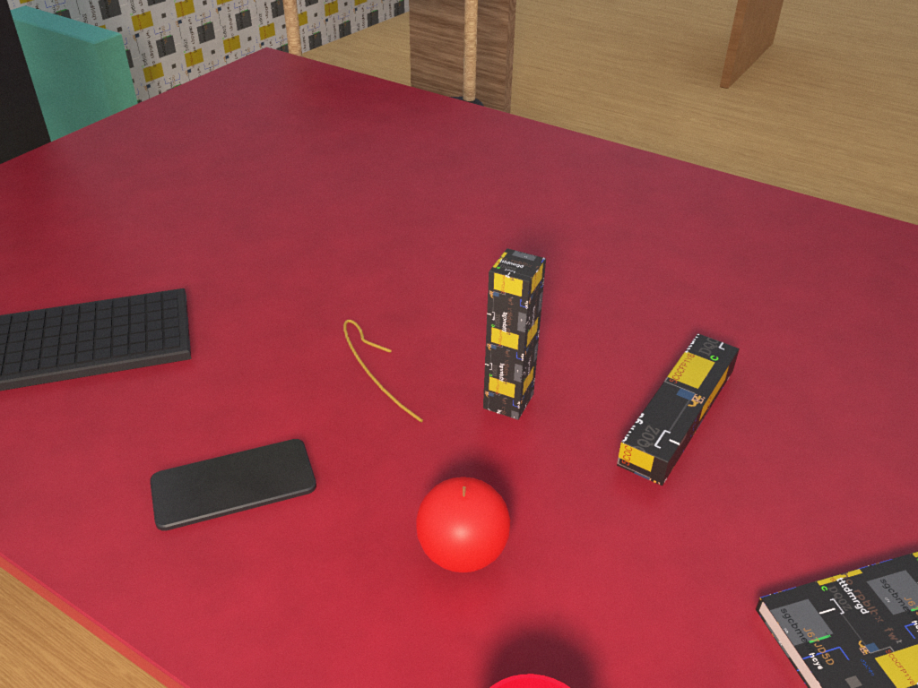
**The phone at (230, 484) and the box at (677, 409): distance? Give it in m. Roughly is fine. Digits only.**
0.45

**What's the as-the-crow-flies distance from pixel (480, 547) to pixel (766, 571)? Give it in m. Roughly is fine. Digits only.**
0.26

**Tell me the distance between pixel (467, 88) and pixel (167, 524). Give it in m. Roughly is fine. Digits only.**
1.39

